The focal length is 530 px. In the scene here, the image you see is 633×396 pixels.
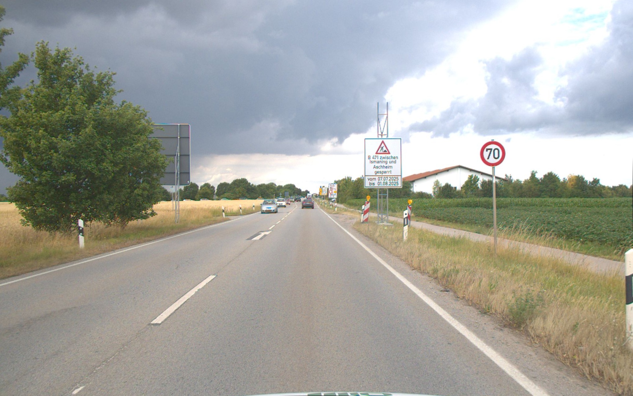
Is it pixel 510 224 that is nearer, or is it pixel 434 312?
pixel 434 312

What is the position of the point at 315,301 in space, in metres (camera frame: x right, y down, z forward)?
(-0.10, 1.47, 7.71)

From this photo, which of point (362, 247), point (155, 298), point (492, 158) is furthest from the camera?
point (362, 247)

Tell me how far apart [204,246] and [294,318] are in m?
10.8

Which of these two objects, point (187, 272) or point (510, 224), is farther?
point (510, 224)

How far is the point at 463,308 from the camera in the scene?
7376 millimetres

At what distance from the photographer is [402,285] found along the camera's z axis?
9.06 m

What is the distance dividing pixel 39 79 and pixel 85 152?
9.86 feet

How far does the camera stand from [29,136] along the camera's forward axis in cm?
1923

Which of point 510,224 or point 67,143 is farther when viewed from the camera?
point 510,224

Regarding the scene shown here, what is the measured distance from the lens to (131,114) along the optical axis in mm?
20020

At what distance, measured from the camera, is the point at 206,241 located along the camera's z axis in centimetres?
1875

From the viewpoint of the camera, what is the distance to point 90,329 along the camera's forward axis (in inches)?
244

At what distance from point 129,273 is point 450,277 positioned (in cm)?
644

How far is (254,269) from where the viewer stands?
1114 centimetres

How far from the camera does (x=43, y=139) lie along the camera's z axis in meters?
17.9

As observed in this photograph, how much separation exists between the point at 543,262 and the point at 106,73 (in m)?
17.8

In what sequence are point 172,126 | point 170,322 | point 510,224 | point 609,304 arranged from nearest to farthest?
point 609,304
point 170,322
point 510,224
point 172,126

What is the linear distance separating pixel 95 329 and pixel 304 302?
112 inches

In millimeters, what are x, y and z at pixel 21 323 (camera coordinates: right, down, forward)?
(-3719, 1515, 6591)

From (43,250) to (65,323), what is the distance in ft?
34.9

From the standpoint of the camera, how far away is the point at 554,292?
707 centimetres

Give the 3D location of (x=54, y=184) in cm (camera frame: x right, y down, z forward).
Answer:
(-955, -33, 1904)
